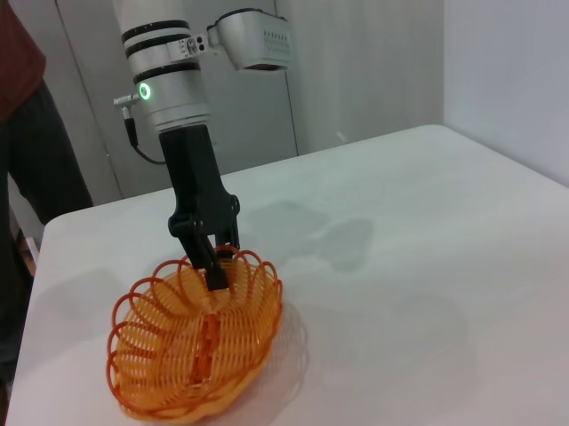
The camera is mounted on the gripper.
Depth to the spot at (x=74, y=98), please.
around 2041 millimeters
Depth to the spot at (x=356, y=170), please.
around 757 millimeters
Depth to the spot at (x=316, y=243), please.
around 601 millimeters
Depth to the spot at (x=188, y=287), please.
around 466 millimeters
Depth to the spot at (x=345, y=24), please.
around 1264 millimeters
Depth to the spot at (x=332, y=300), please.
around 511 millimeters
